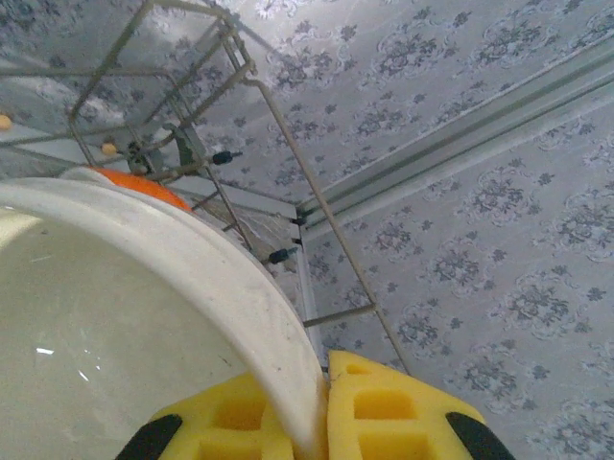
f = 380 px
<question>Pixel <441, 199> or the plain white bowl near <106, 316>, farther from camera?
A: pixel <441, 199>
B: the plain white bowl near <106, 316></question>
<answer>A</answer>
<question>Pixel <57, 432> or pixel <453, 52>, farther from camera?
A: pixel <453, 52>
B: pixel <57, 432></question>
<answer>A</answer>
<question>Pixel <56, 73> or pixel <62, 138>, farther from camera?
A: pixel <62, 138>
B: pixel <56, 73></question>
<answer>A</answer>
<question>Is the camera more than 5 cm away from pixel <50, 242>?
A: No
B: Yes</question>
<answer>B</answer>
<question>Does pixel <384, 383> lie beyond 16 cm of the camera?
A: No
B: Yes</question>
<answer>A</answer>
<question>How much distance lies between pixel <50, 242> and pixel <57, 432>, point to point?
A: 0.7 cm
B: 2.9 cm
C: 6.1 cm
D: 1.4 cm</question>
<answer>C</answer>
